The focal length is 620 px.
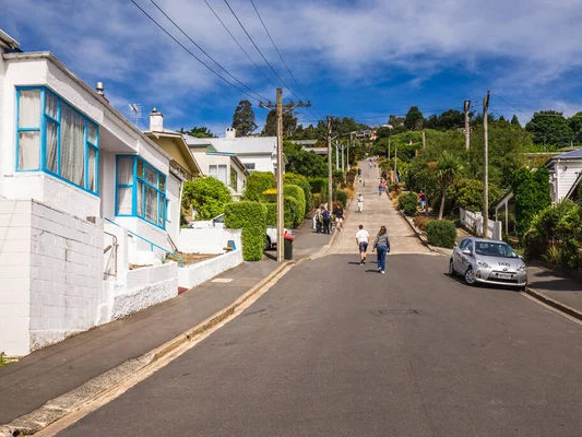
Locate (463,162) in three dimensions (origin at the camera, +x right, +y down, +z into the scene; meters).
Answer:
(14.09, -4.60, 51.09)

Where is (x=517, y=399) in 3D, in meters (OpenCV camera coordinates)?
(2.48, 1.98, 6.87)

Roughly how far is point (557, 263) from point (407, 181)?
5175 cm

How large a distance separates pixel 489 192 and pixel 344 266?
23.5m

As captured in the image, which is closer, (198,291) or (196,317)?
(196,317)

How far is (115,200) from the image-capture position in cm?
1862

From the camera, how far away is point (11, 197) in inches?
469

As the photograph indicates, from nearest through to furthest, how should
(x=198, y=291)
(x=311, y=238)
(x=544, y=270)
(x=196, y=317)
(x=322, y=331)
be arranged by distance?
1. (x=322, y=331)
2. (x=196, y=317)
3. (x=198, y=291)
4. (x=544, y=270)
5. (x=311, y=238)

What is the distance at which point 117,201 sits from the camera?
1874 centimetres

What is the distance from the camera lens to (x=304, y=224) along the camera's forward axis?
1816 inches

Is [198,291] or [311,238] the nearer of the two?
[198,291]

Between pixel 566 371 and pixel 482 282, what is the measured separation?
10.4 metres

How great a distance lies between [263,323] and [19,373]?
205 inches

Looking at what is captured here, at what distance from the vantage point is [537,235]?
23596mm

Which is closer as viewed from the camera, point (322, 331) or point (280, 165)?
point (322, 331)

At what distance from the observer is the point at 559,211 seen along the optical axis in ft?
72.0

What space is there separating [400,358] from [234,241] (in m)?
16.5

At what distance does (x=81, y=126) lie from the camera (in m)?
14.0

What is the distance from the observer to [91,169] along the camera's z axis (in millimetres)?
14789

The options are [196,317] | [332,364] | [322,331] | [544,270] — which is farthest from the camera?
[544,270]

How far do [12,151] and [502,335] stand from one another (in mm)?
9728

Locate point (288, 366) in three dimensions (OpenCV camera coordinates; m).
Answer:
(-0.03, 2.03, 8.55)

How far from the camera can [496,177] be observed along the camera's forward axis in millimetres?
48774
